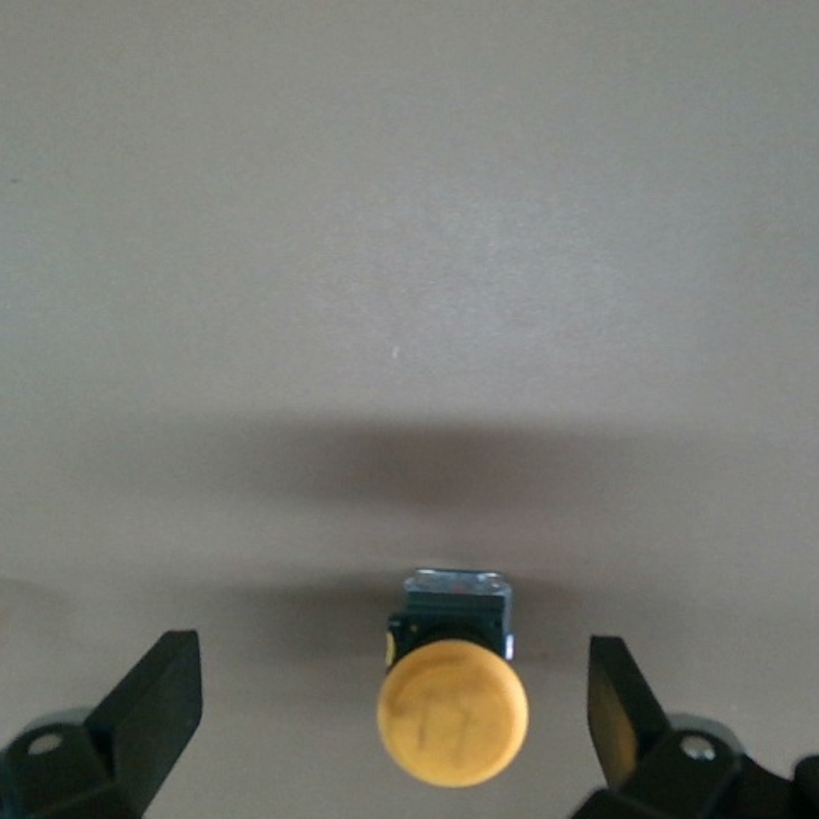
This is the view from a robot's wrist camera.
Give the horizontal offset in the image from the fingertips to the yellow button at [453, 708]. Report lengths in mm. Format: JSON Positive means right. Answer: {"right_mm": 13}
